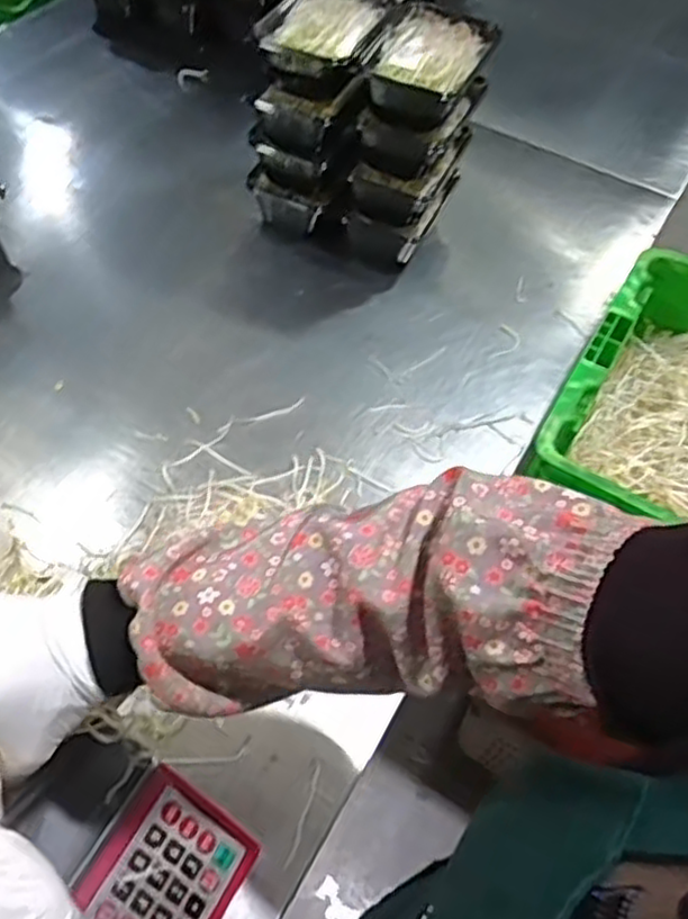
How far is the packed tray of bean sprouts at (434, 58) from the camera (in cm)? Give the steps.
Edges: (458, 14), (390, 120)
Actual size ~ 14.6 cm
Apparent size = sqrt((458 - 390)**2 + (120 - 14)**2) = 126 px
Focal length ~ 770 px
Distance from the camera = focal length * actual size / apparent size = 770 * 14.6 / 126 = 89.2 cm
